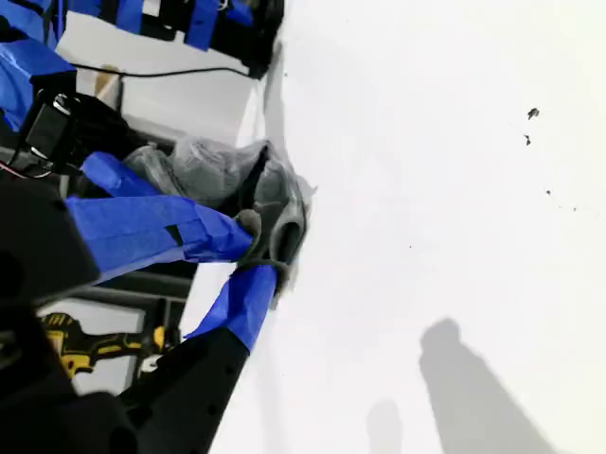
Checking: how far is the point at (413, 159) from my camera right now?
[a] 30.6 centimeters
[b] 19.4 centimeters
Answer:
b
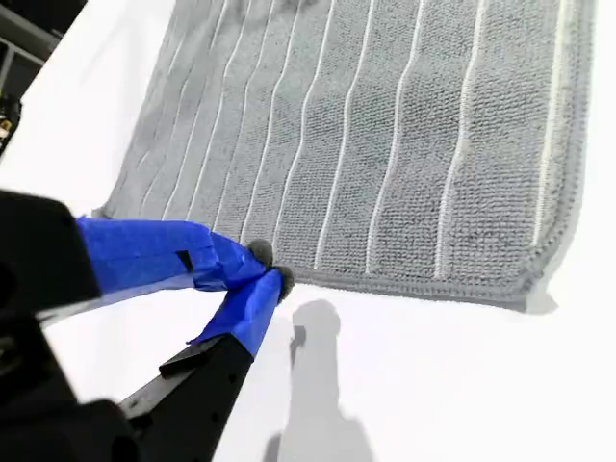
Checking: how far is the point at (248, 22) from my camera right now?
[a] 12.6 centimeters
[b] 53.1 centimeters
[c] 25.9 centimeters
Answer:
c
